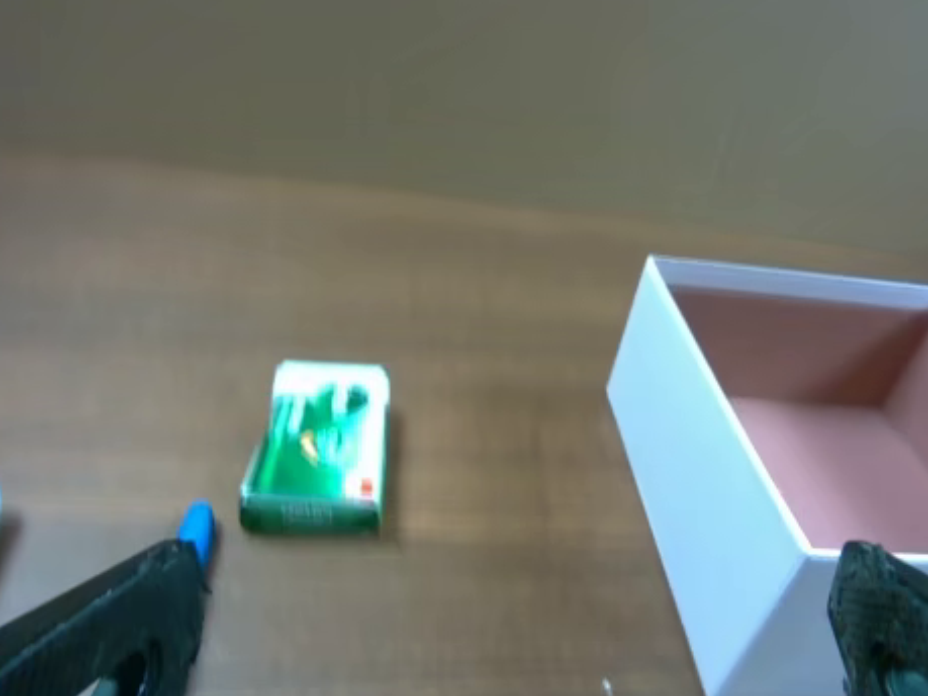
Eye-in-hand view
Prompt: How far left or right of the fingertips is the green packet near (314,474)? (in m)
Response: left 0.087 meters

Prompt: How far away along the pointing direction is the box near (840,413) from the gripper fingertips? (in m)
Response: 0.285 meters

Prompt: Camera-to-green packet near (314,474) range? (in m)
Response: 0.277 meters

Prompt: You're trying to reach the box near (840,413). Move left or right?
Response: right

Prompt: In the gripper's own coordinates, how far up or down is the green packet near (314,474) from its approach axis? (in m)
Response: down 0.100 meters

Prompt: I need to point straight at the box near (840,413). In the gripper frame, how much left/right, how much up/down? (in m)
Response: right 0.205 meters / down 0.154 meters

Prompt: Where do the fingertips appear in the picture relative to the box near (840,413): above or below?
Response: below

